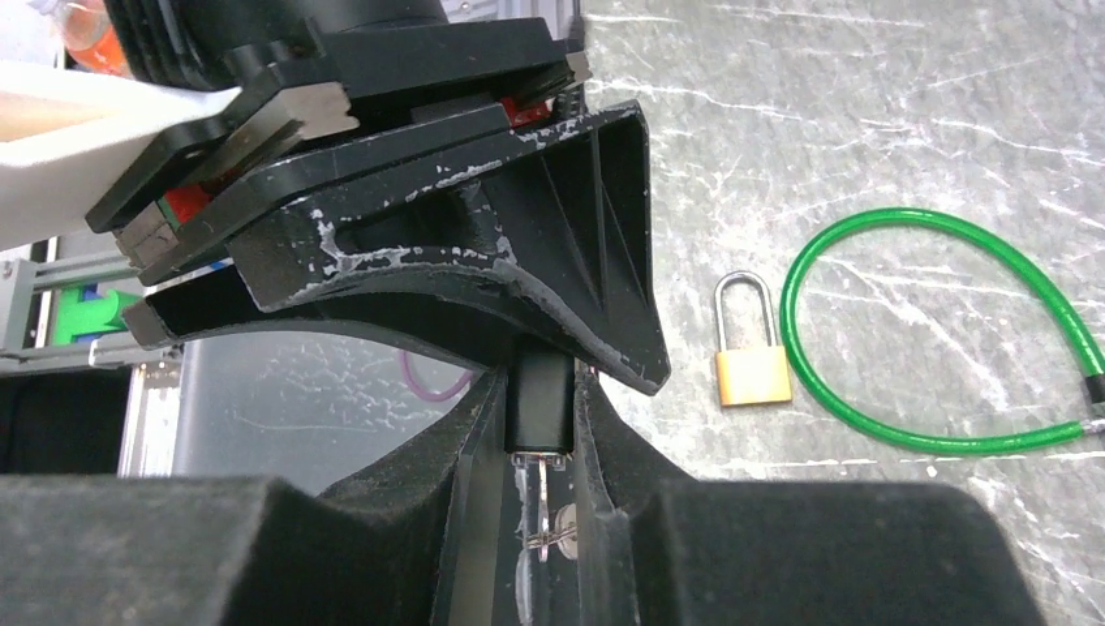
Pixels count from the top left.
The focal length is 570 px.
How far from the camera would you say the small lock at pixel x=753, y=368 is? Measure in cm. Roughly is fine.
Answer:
46 cm
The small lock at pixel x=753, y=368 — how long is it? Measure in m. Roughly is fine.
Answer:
0.12 m
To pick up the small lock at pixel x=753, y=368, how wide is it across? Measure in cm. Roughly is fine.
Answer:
5 cm
